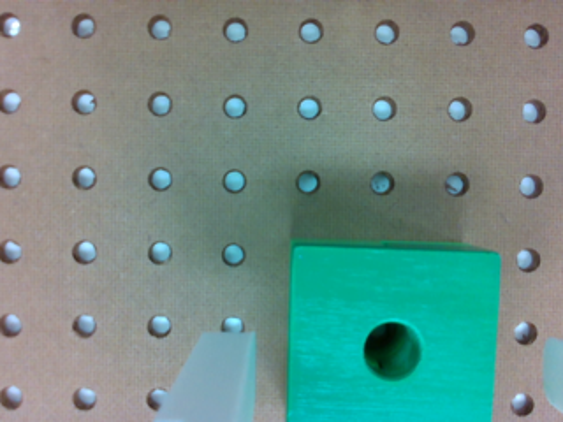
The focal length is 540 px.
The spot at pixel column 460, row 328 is 31 mm above the work surface.
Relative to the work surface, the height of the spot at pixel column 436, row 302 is 31 mm.
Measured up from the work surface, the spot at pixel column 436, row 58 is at 0 mm.
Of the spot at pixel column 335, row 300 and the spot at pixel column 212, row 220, the spot at pixel column 212, row 220 is lower.
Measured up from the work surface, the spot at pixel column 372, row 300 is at 31 mm.
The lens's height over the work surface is 184 mm.
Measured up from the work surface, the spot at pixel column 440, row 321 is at 31 mm.
